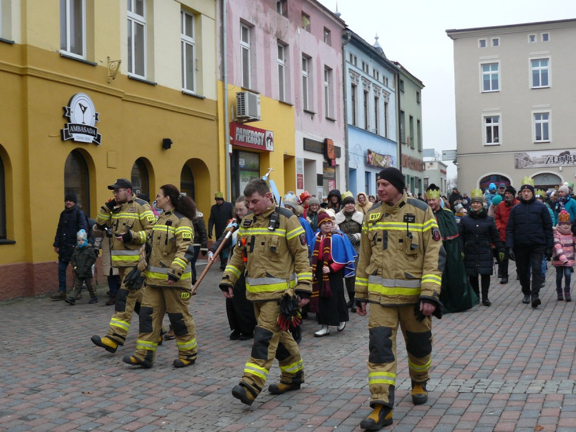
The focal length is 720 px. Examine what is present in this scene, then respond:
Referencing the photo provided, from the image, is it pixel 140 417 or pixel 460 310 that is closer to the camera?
pixel 140 417

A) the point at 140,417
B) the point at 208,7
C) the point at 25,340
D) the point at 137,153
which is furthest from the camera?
the point at 208,7

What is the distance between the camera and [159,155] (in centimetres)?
1756

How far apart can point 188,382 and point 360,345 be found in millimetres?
2519

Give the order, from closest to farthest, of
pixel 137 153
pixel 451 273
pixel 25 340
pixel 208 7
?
pixel 25 340 → pixel 451 273 → pixel 137 153 → pixel 208 7

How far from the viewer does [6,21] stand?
13.1 m

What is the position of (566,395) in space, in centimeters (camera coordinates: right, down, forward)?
(231, 149, 592)

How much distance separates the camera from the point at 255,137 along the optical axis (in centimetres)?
2181

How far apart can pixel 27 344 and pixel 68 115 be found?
21.2ft

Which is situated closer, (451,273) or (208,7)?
(451,273)

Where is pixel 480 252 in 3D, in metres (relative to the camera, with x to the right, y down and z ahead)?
(3.16, 0.59, 11.82)

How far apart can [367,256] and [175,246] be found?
255 centimetres

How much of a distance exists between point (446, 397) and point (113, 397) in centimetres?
295

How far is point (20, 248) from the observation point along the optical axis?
43.2ft

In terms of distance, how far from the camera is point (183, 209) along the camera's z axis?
25.4 feet

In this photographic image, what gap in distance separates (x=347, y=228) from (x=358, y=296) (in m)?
5.80

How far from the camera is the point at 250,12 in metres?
21.9

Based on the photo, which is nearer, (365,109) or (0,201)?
(0,201)

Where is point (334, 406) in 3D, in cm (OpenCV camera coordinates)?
(39, 159, 599)

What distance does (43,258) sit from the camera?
44.0 feet

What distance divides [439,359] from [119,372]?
3.38 meters

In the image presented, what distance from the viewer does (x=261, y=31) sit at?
22540 mm

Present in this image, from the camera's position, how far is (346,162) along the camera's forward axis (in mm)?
30374
